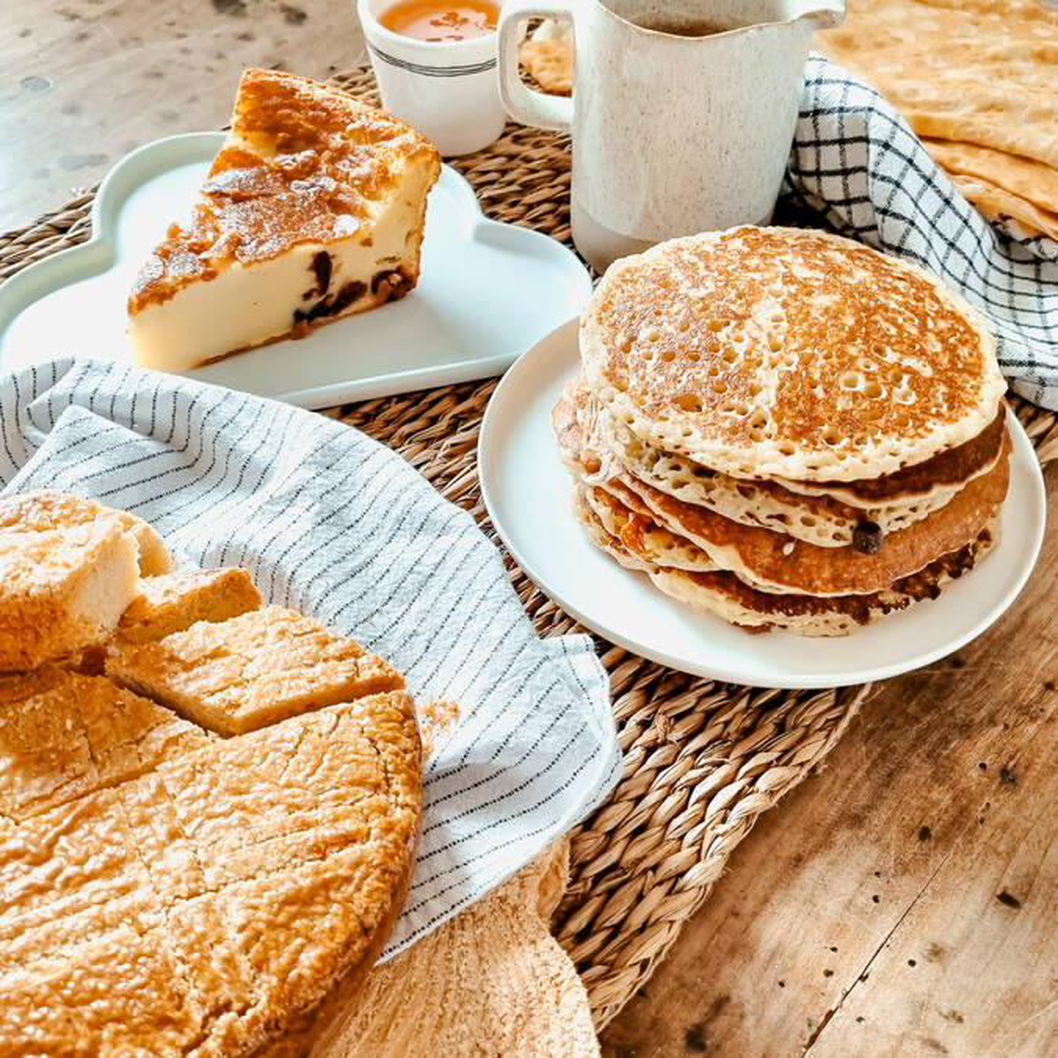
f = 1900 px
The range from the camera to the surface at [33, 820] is 45.7 centimetres.
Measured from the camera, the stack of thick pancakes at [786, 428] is 54.2 centimetres away.
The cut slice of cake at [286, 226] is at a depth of 65.9 centimetres.
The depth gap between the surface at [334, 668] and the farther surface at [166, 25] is 37.5 centimetres.
